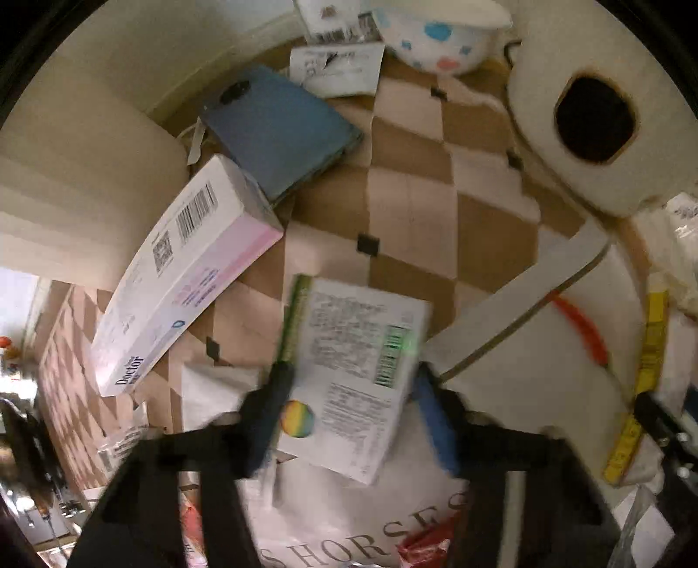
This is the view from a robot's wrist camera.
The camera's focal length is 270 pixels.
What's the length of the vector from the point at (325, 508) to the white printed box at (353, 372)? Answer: 0.118 m
